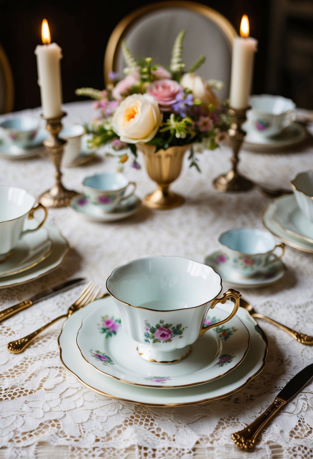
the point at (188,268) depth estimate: 71.4cm.
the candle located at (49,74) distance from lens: 97.4cm.
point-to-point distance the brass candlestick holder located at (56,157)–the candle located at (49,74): 11.4cm.
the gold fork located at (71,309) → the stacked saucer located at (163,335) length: 13.6cm.
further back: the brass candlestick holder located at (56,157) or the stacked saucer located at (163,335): The brass candlestick holder.
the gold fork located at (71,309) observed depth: 76.2cm.
